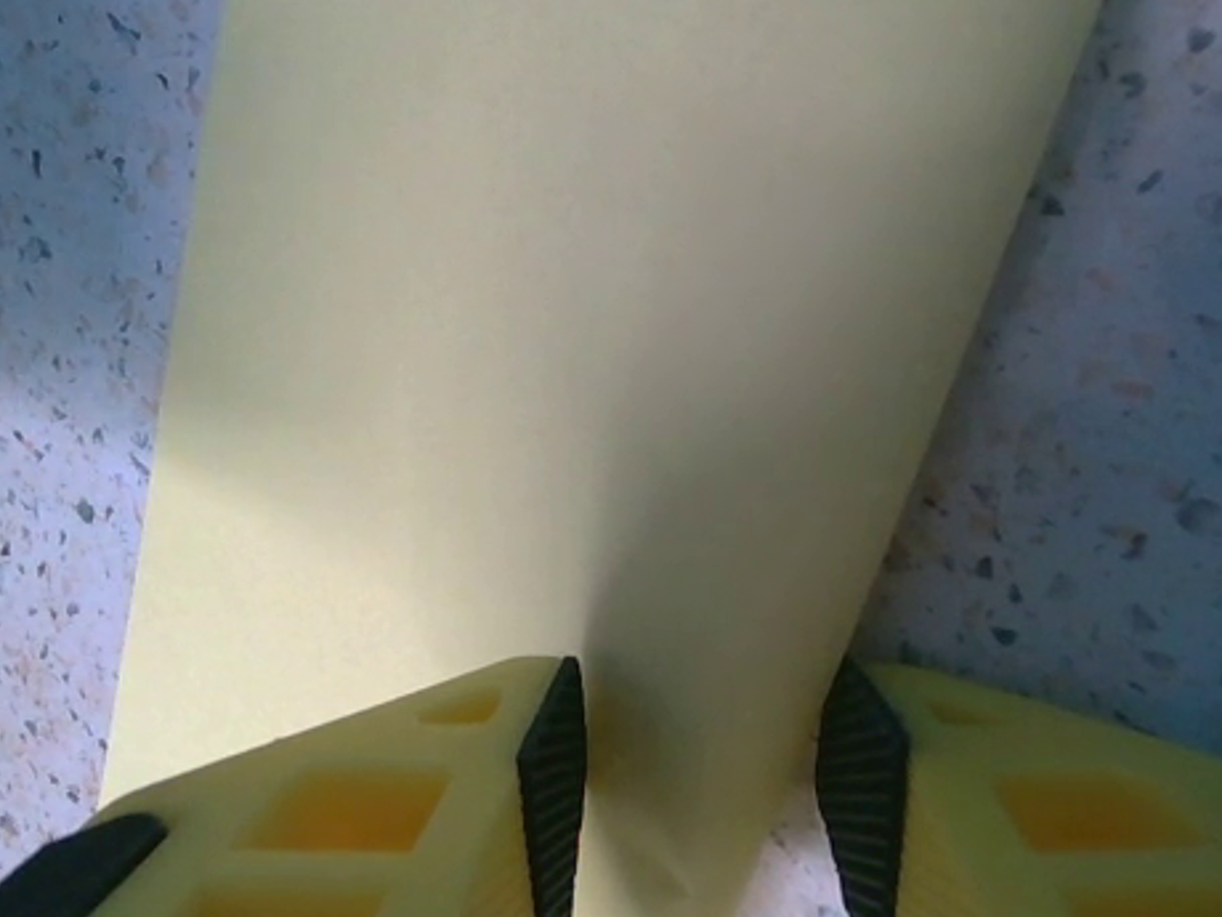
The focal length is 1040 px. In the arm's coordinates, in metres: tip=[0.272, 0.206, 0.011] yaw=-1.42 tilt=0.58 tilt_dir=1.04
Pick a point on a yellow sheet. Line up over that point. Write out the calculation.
Yellow sheet: pixel (660, 6)
Going straight down, the gripper lands at: (731, 690)
Error right in the image: about -0.005 m
Error up in the image: about 0.062 m
Image right, in the arm's axes = (cos(yaw), sin(yaw)) = (cos(-1.42), sin(-1.42)) = (0.150, -0.989)
Image up, in the arm's axes = (-sin(yaw), cos(yaw)) = (0.989, 0.150)
Move = error right * image right + error up * image up = -0.005 * (0.150, -0.989) + 0.062 * (0.989, 0.150) = (0.061, 0.014) m
Target = tip + move = (0.272, 0.206) + (0.061, 0.014) = (0.333, 0.220) m
Length of the move = sqrt(0.061^2 + 0.014^2) = 0.063 m
Already lined up (within 0.02 m)? 0.063 >= 0.02, so no
